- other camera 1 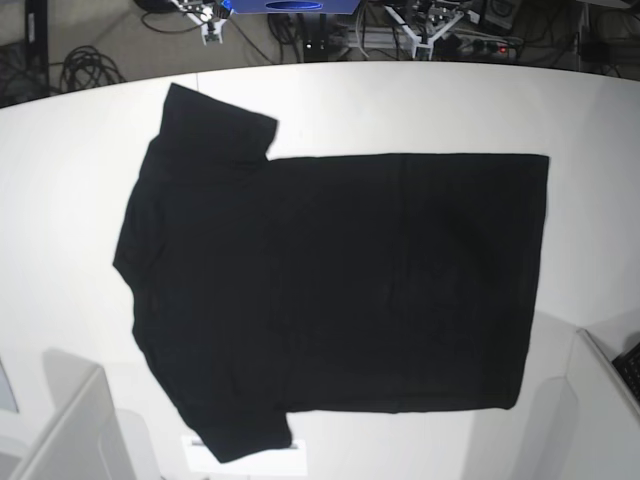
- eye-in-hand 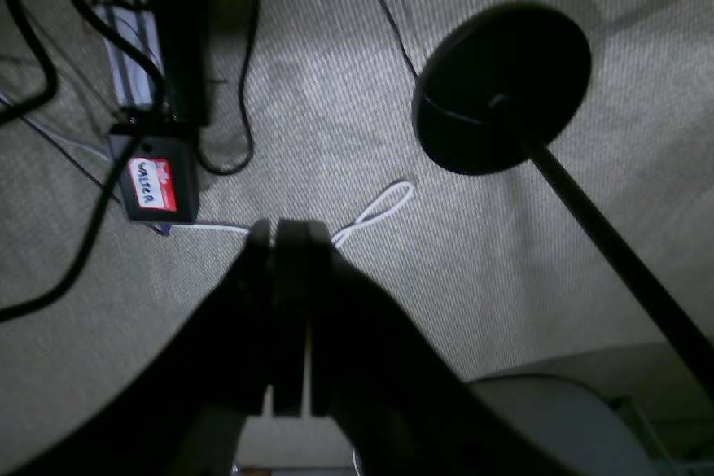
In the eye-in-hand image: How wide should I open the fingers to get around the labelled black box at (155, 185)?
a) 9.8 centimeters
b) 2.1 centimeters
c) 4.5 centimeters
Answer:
a) 9.8 centimeters
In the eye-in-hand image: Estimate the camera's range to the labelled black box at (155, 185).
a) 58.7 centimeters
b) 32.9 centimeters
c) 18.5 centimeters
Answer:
a) 58.7 centimeters
